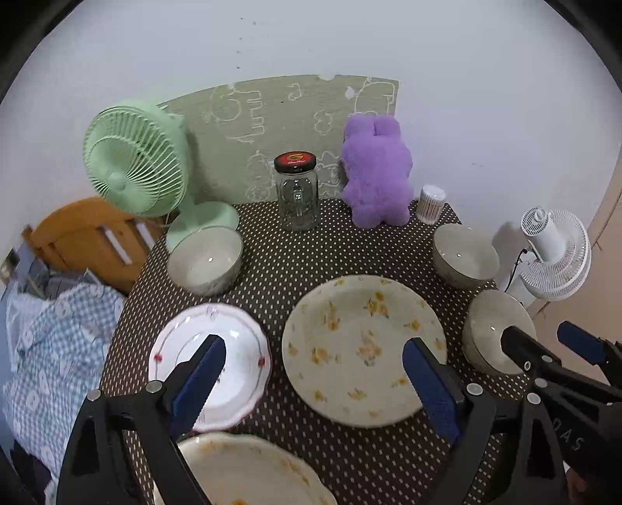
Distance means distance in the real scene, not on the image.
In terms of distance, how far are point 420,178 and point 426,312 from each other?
356 mm

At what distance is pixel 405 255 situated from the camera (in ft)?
1.330

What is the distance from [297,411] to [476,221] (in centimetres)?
68.5

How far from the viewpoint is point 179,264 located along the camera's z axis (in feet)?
1.090

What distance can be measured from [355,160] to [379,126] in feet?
0.297

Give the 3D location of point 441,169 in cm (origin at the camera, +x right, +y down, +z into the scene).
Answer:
(30.3, -24.1, 47.1)

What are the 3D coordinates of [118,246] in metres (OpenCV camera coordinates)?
(-0.637, -0.081, 0.585)

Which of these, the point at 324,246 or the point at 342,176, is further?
the point at 342,176

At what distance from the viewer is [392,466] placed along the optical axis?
19.5 cm

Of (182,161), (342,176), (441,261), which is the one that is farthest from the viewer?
(342,176)

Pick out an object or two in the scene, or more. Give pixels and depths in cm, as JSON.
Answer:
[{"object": "white red-trimmed plate", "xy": [233, 342], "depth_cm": 30.2}, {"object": "green fan", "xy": [136, 159], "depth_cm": 22.4}, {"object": "small bowl", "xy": [205, 265], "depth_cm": 36.8}, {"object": "dotted brown table", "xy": [331, 251], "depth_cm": 41.9}, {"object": "big yellow-flowered plate", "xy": [362, 345], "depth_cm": 29.7}]

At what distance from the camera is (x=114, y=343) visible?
11.63 inches

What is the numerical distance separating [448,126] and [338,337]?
0.486m

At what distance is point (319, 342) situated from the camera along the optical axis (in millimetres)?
295

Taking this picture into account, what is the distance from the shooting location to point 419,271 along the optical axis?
0.383 meters

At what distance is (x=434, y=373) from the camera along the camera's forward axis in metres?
0.078

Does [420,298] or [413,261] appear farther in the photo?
[413,261]

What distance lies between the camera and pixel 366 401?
233 mm
